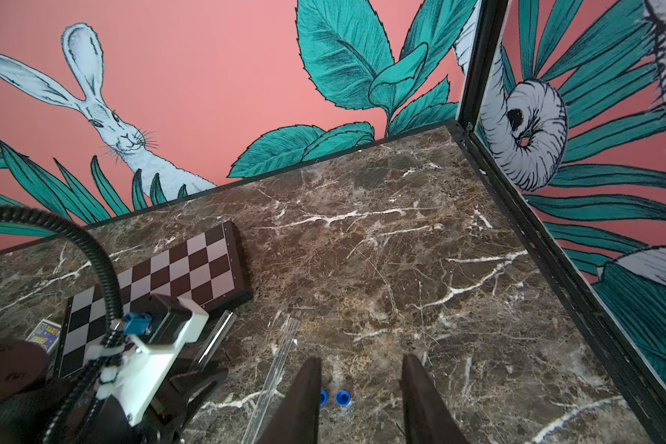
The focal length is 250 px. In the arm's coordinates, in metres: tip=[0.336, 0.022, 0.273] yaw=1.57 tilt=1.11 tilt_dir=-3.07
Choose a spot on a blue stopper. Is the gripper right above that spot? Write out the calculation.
Blue stopper: pixel (342, 397)
Where the gripper would land: (388, 408)
Error right in the image: about -0.056 m
Error up in the image: about 0.010 m
Image right, in the arm's axes = (cos(yaw), sin(yaw)) = (cos(1.57), sin(1.57)) = (0.001, 1.000)
Image up, in the arm's axes = (-sin(yaw), cos(yaw)) = (-1.000, 0.001)
Move = error right * image right + error up * image up = -0.056 * (0.001, 1.000) + 0.010 * (-1.000, 0.001) = (-0.010, -0.056) m
New position = tip + move = (0.336, 0.022) + (-0.010, -0.056) = (0.326, -0.034) m
Distance to move = sqrt((-0.010)^2 + (-0.056)^2) = 0.057 m
Lined up (within 0.02 m)? 0.057 >= 0.02, so no
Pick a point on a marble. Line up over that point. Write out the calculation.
Marble: pixel (382, 246)
Where the gripper would land: (388, 408)
Error right in the image: about 0.003 m
Error up in the image: about 0.207 m
Image right, in the arm's axes = (cos(yaw), sin(yaw)) = (cos(1.57), sin(1.57)) = (0.001, 1.000)
Image up, in the arm's axes = (-sin(yaw), cos(yaw)) = (-1.000, 0.001)
Move = error right * image right + error up * image up = 0.003 * (0.001, 1.000) + 0.207 * (-1.000, 0.001) = (-0.207, 0.003) m
New position = tip + move = (0.336, 0.022) + (-0.207, 0.003) = (0.129, 0.025) m
Distance to move = sqrt((-0.207)^2 + 0.003^2) = 0.207 m
Lined up to begin with (within 0.02 m)? 0.207 >= 0.02, so no
